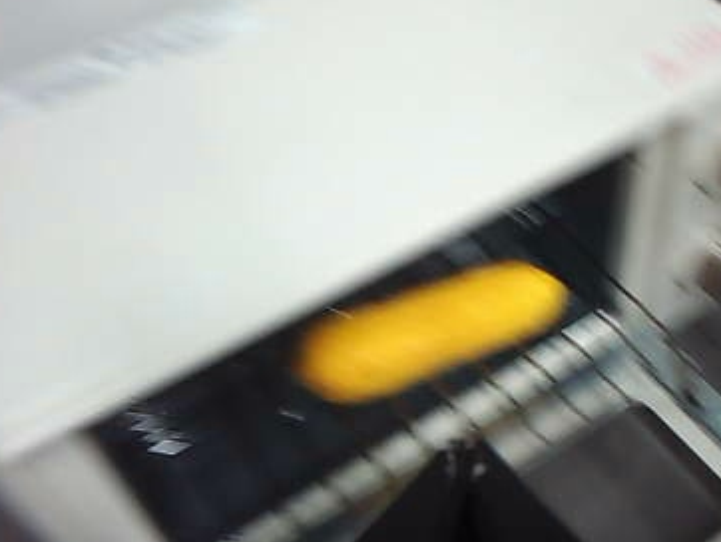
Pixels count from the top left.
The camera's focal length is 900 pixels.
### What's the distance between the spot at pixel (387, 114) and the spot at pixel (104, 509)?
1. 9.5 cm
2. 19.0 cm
2.

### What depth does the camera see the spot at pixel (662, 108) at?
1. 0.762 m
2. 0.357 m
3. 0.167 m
2.

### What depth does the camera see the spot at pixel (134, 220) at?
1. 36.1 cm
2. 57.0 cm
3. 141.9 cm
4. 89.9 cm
1.

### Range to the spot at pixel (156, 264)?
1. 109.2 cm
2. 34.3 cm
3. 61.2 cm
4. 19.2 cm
2.

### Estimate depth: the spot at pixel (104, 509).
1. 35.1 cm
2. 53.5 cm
1.

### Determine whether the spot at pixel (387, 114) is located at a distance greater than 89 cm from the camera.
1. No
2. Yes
1.

